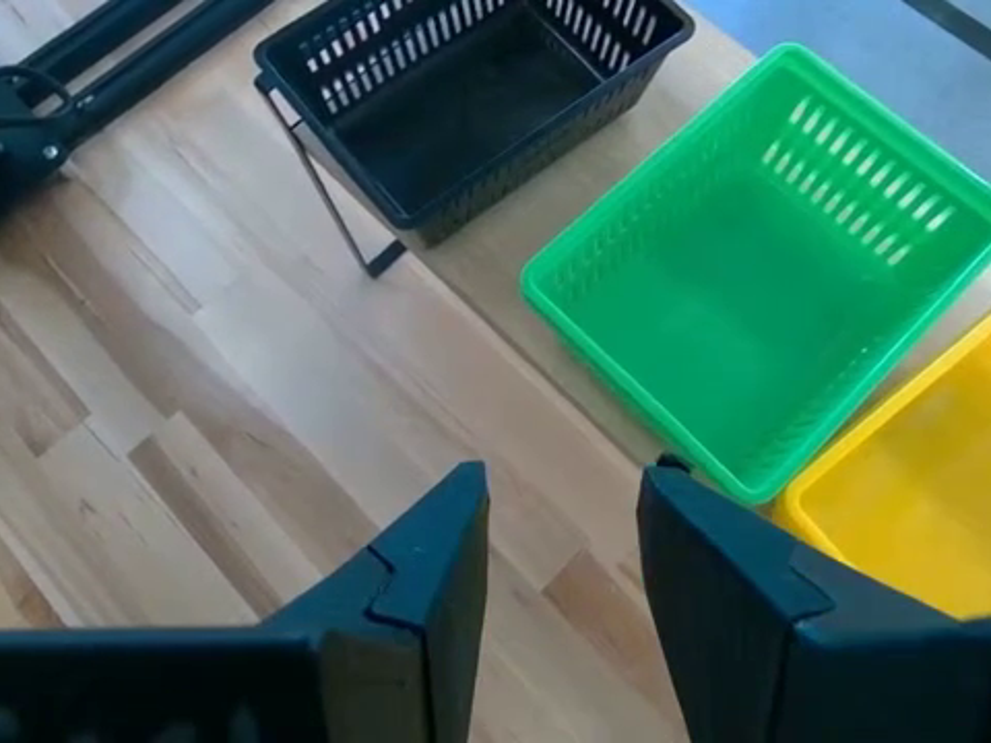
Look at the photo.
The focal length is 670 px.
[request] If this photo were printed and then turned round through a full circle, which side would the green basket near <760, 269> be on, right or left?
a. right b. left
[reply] a. right
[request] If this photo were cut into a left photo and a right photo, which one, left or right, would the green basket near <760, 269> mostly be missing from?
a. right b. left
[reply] b. left
